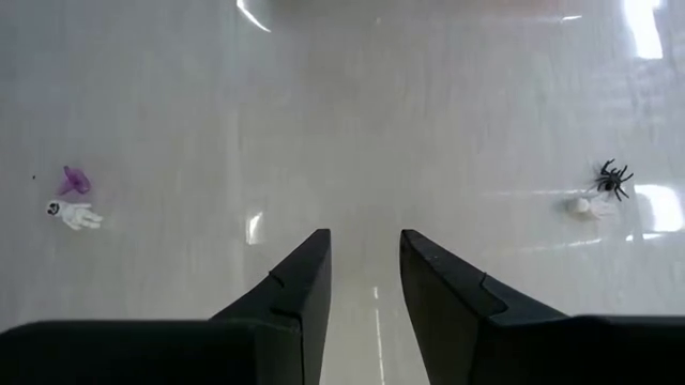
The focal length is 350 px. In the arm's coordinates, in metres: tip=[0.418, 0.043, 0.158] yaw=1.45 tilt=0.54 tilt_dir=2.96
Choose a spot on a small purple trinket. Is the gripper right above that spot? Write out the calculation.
Small purple trinket: at (77, 182)
Spot straight below the gripper: (345, 253)
Gap right in the picture: about -0.196 m
Gap up in the picture: about 0.051 m
Picture right, in the arm's axes = (cos(yaw), sin(yaw)) = (cos(1.45), sin(1.45)) = (0.121, 0.993)
Picture up, in the arm's axes = (-sin(yaw), cos(yaw)) = (-0.993, 0.121)
Move = gap right * picture right + gap up * picture up = -0.196 * (0.121, 0.993) + 0.051 * (-0.993, 0.121) = (-0.074, -0.188) m
New position = tip + move = (0.418, 0.043) + (-0.074, -0.188) = (0.344, -0.145) m
Length of the move = sqrt((-0.074)^2 + (-0.188)^2) = 0.202 m
Lined up (within 0.02 m)? 0.202 >= 0.02, so no
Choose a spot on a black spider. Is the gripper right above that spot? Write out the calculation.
Black spider: at (610, 180)
Spot straight below the gripper: (345, 253)
Gap right in the picture: about 0.223 m
Gap up in the picture: about 0.060 m
Picture right, in the arm's axes = (cos(yaw), sin(yaw)) = (cos(1.45), sin(1.45)) = (0.121, 0.993)
Picture up, in the arm's axes = (-sin(yaw), cos(yaw)) = (-0.993, 0.121)
Move = gap right * picture right + gap up * picture up = 0.223 * (0.121, 0.993) + 0.060 * (-0.993, 0.121) = (-0.033, 0.229) m
New position = tip + move = (0.418, 0.043) + (-0.033, 0.229) = (0.385, 0.272) m
Length of the move = sqrt((-0.033)^2 + 0.229^2) = 0.231 m
Lined up (within 0.02 m)? 0.231 >= 0.02, so no
